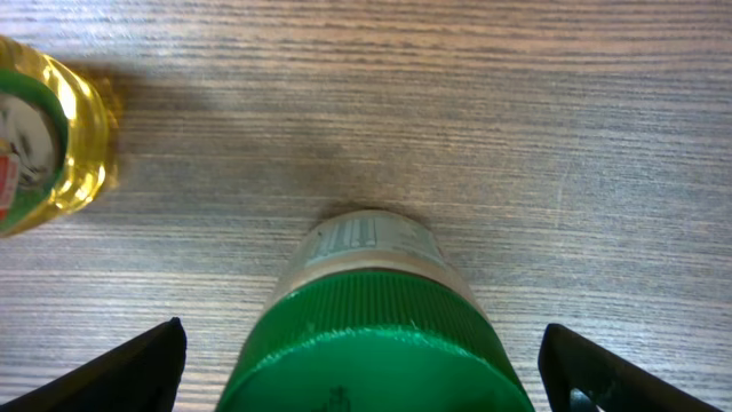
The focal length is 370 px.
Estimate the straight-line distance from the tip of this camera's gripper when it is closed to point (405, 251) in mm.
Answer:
26

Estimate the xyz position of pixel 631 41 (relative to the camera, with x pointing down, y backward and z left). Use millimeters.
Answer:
(-57, -129, -95)

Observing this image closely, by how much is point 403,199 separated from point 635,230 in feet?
0.304

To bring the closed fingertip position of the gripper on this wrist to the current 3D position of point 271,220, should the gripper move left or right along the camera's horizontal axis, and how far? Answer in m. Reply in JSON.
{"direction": "left", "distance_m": 0.035}

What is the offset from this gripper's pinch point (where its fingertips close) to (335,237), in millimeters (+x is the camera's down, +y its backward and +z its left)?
(-25, -14, 8)

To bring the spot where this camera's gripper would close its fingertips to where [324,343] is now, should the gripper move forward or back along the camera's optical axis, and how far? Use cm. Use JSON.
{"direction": "back", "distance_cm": 3.2}

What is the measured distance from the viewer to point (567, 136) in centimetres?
13.6

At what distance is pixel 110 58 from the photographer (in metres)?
0.132

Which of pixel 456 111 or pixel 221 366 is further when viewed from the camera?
pixel 221 366

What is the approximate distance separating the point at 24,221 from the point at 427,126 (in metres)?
0.136

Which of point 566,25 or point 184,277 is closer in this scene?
point 566,25

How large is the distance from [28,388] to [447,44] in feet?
0.754

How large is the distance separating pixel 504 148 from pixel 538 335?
0.267 feet

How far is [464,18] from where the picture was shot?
0.128 metres

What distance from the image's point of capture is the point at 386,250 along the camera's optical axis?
9.4 cm

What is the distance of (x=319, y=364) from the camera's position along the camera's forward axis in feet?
0.209

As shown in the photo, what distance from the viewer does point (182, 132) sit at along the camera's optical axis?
0.138 m

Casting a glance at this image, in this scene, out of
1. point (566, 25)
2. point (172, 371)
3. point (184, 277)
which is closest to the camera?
point (172, 371)

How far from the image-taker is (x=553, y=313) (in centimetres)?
15.3

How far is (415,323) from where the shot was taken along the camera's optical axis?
66 millimetres

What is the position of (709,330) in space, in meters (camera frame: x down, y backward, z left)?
(0.052, -0.154, -0.145)

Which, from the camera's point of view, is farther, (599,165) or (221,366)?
(221,366)

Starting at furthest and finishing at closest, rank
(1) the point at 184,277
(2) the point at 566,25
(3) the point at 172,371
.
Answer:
(1) the point at 184,277 > (2) the point at 566,25 > (3) the point at 172,371

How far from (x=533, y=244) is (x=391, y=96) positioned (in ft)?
0.263

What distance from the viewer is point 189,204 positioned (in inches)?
5.68

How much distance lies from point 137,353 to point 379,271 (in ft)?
0.173

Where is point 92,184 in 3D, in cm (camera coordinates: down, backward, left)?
(-0.8, -13.5, 9.9)
